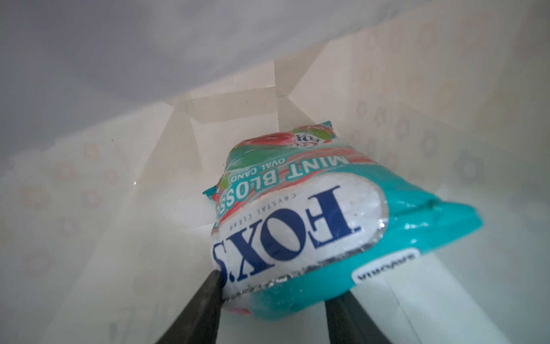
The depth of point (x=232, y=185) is 0.117 metres.
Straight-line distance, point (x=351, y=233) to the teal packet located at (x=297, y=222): 0.023 metres.
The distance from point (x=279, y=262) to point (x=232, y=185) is 0.052 metres.
